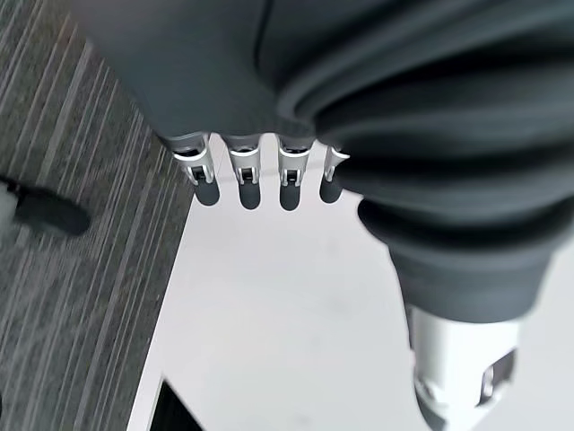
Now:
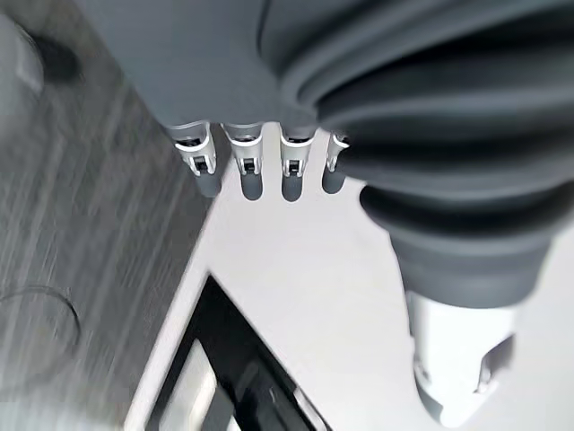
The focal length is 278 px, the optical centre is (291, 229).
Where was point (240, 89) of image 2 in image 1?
moved
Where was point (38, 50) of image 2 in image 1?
out of view
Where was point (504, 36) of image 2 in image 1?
on the gripper
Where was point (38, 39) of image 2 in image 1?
out of view
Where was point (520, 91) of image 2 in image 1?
on the gripper
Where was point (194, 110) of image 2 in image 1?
on the gripper
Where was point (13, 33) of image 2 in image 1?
out of view
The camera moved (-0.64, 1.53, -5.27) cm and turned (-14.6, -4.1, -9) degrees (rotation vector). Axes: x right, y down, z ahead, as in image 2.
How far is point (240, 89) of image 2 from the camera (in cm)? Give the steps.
Match in image 1: it moved, so can't triangulate
Estimated depth ≈ 6.4 cm
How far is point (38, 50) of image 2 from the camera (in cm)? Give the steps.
Match in image 1: out of view, so can't triangulate
Estimated depth ≈ 44.7 cm
